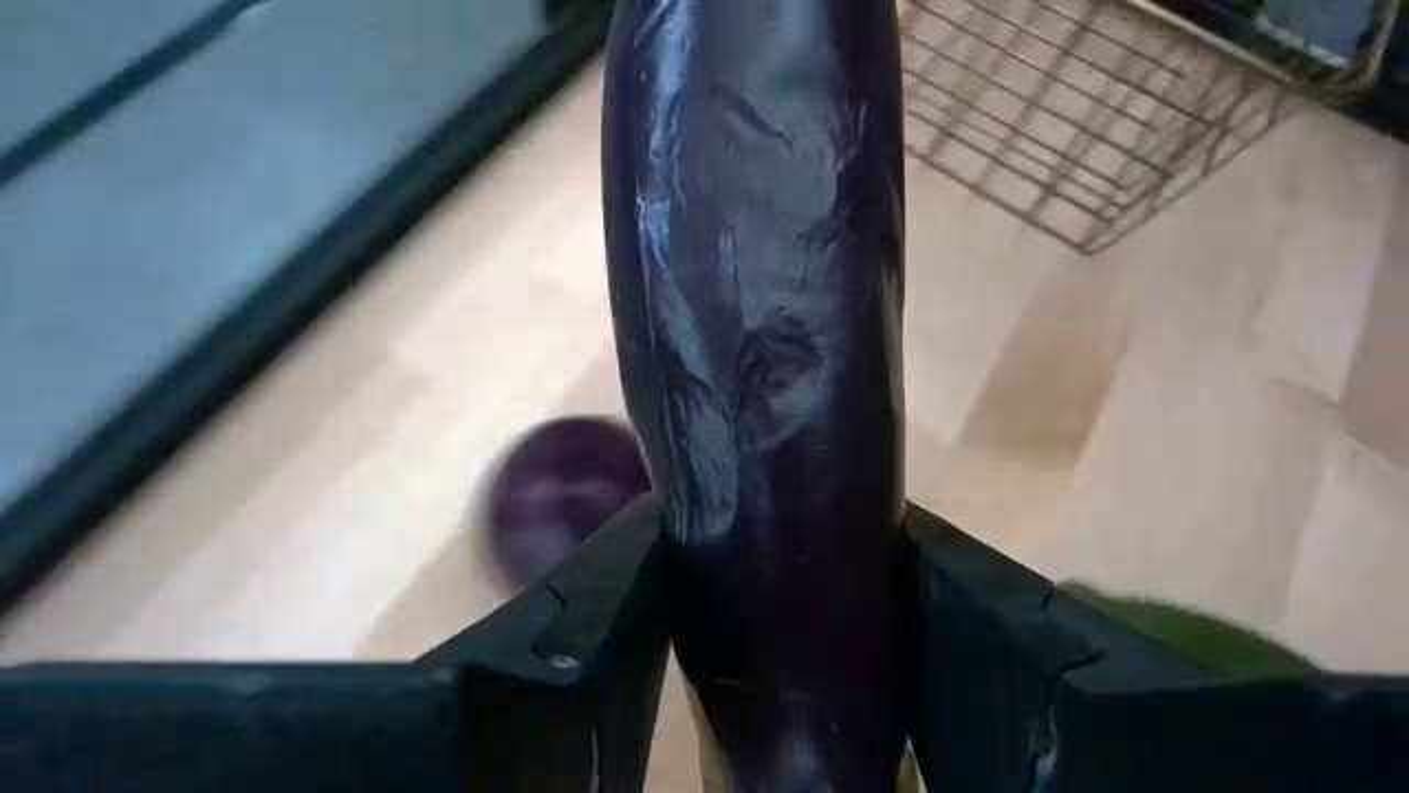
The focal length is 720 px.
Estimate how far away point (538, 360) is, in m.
0.289
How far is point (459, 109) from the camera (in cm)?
32.0
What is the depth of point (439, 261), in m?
0.303
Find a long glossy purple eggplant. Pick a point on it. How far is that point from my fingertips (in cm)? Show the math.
Where the fingertips would meet: pixel (776, 528), depth ≈ 11.0 cm
Long glossy purple eggplant: pixel (751, 120), depth ≈ 7.8 cm
Ahead = object depth − fingertip depth = 7.8 − 11.0 = -3.2 cm
Right of the fingertips ≈ -0.6 cm
Down from the fingertips ≈ -5.0 cm
Total distance = √(ahead² + right² + down²) = √((-3.2)² + (-0.6)² + (-5.0)²) = 6.0 cm
